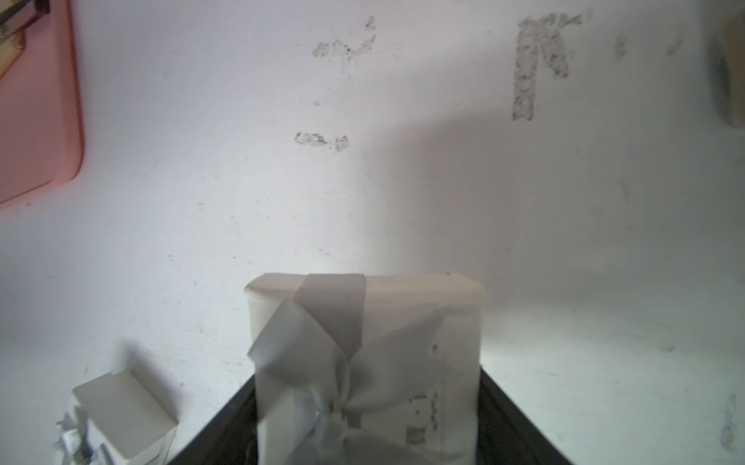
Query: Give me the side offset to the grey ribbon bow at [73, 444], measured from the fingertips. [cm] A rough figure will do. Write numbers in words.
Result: left: twenty-one centimetres
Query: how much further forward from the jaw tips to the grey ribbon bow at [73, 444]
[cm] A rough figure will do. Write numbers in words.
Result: four centimetres
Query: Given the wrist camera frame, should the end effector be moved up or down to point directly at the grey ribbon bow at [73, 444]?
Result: down
